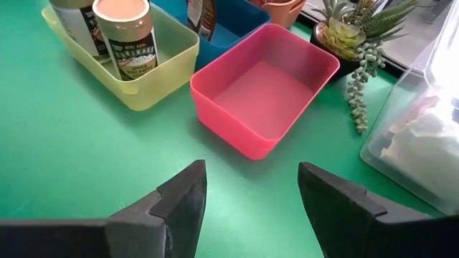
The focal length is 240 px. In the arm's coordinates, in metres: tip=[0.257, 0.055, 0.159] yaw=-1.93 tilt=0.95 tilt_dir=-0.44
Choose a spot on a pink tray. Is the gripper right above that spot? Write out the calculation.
Pink tray: pixel (262, 100)
Going straight down, the gripper lands at: (224, 233)
Error right in the image ≈ 0.052 m
Error up in the image ≈ 0.185 m
Image right, in the arm's axes = (cos(yaw), sin(yaw)) = (cos(-1.93), sin(-1.93)) = (-0.352, -0.936)
Image up, in the arm's axes = (-sin(yaw), cos(yaw)) = (0.936, -0.352)
Move = error right × image right + error up × image up = 0.052 × (-0.352, -0.936) + 0.185 × (0.936, -0.352) = (0.155, -0.114) m
New position = tip + move = (0.257, 0.055) + (0.155, -0.114) = (0.412, -0.059) m
Length of the move = √(0.155² + (-0.114)²) = 0.192 m
Lined up (within 0.02 m)? 0.192 ≥ 0.02, so no
